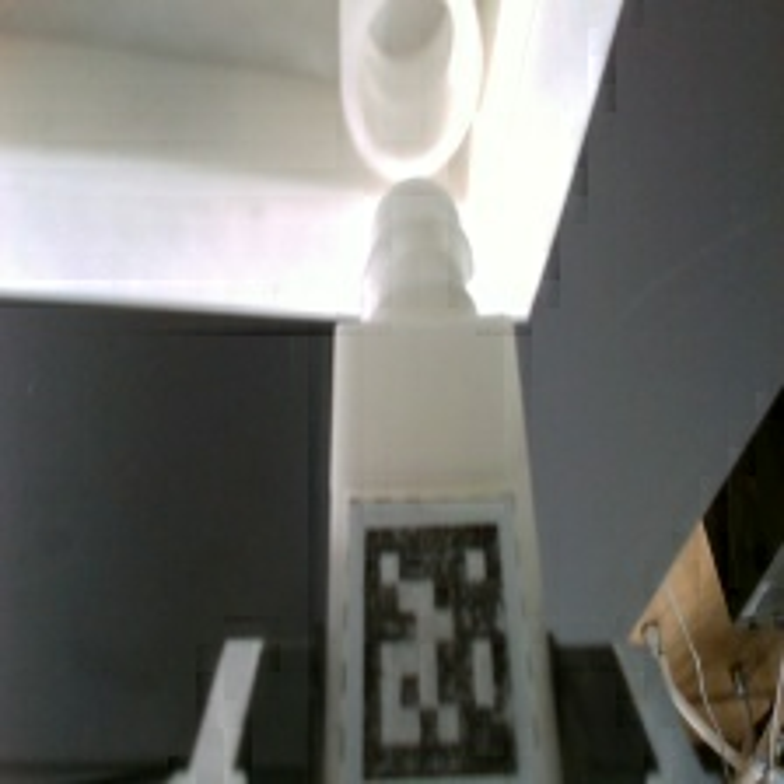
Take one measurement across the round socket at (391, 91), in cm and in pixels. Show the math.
True span ≈ 3.3 cm
Edges: (341, 91), (477, 91)
Span in pixels = 477 - 341 = 136 px
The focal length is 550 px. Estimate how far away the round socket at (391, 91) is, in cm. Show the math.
Distance from the camera = focal length * true span / span in pixels = 550 * 3.3 / 136 = 13.3 cm
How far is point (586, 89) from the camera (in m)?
0.141
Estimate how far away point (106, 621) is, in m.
0.287
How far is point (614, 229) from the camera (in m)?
0.203
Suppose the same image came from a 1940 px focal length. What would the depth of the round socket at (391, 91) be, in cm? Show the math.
Distance from the camera = focal length * true span / span in pixels = 1940 * 3.3 / 136 = 47.1 cm
